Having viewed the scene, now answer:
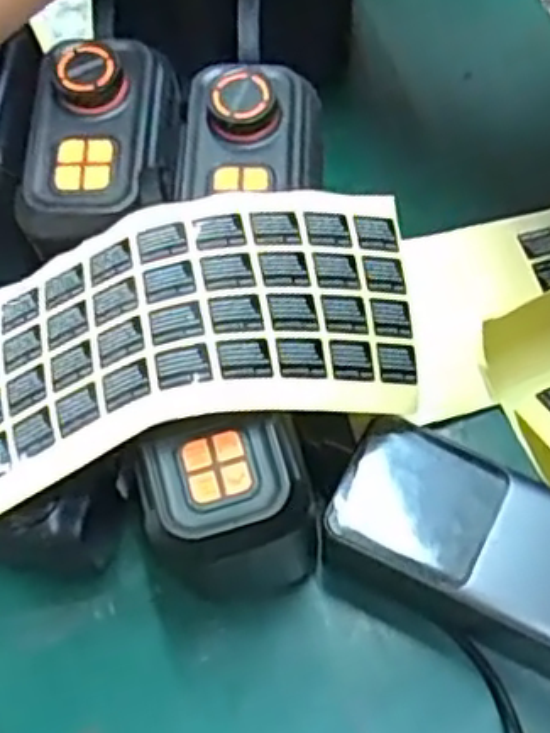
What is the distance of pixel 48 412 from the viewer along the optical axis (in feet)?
1.077

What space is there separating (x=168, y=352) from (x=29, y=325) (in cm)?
6.4

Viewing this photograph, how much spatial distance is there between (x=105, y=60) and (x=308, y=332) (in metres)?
0.134

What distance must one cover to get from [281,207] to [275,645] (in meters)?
0.171

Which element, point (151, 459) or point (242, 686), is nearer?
point (151, 459)

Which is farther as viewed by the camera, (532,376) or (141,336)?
(532,376)

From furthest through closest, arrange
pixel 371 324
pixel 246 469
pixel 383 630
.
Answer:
pixel 383 630 → pixel 371 324 → pixel 246 469

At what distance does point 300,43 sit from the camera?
0.459 metres

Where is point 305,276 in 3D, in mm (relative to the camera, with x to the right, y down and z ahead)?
(11, -31, 336)

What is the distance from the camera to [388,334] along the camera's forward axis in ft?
1.127

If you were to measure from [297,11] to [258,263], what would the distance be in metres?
0.168

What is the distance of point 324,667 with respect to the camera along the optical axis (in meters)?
0.373

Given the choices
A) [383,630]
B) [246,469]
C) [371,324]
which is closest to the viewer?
[246,469]

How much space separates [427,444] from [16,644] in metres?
0.180

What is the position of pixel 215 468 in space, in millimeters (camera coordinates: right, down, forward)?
(-19, 33, 310)

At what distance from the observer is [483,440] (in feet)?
1.336

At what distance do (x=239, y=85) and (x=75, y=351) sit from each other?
11.7cm

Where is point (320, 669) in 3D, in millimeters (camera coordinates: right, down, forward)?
(18, 119, 373)

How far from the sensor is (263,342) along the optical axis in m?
0.319

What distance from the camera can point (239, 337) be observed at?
1.044 ft

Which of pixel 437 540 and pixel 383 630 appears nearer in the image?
pixel 437 540

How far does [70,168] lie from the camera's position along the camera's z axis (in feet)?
1.192

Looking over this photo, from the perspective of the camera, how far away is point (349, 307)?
1.109 feet
